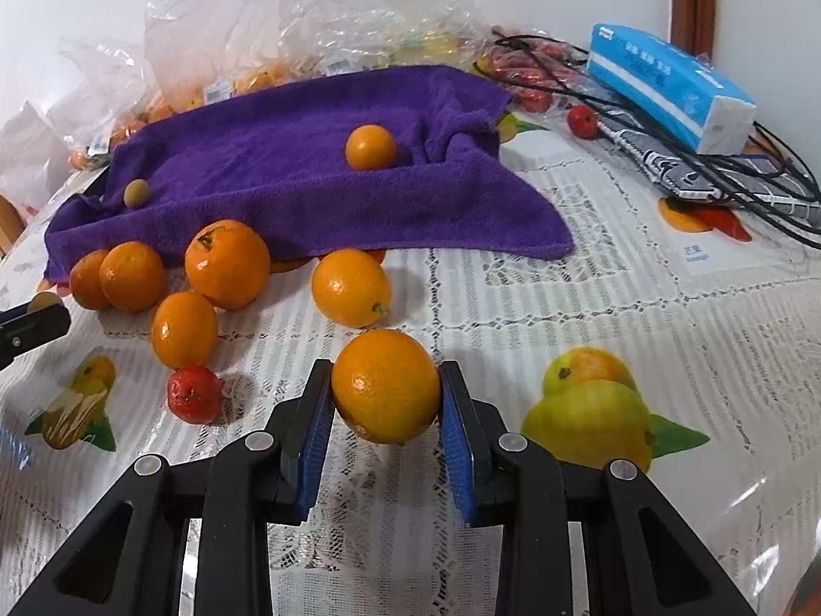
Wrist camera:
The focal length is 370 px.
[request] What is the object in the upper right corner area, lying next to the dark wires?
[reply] It is a blue and white rectangular package that looks like a pack of tissues.
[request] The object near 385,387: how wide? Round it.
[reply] 3 cm
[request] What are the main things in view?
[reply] Oranges, small red and orange fruits, purple towel, patterned tablecloth, plastic bags, blue and white package, black cables, gripper
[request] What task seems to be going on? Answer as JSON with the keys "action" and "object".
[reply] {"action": "picking up or holding with the gripper", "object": "orange fruit"}
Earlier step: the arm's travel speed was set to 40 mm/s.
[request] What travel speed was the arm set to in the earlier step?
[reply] The arm's travel speed was set to 40 mm/s.
